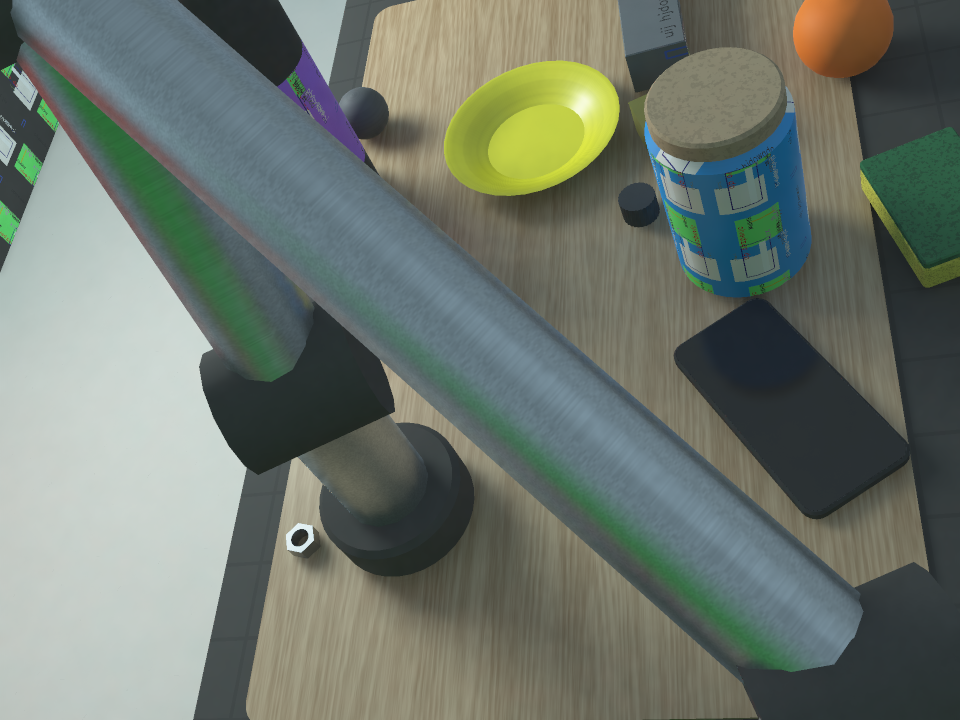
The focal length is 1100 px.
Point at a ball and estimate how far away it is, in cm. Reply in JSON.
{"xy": [365, 111], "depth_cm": 90.1}
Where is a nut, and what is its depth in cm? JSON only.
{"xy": [298, 535], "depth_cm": 72.9}
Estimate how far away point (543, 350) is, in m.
0.418
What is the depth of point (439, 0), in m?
1.011
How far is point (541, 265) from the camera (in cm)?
79.6
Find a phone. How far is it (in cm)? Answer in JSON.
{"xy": [791, 408], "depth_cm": 66.1}
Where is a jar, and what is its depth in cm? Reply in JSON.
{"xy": [729, 170], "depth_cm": 62.3}
